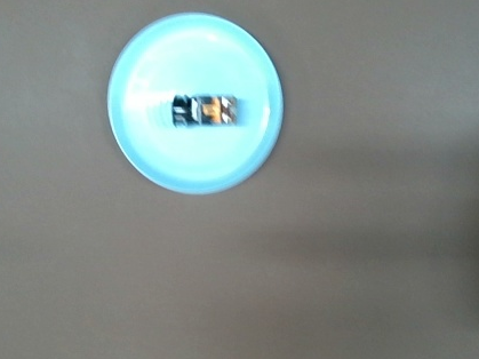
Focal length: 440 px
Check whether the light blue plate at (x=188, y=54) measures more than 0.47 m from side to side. No
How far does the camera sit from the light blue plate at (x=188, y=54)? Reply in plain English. It's about 0.473 m away.
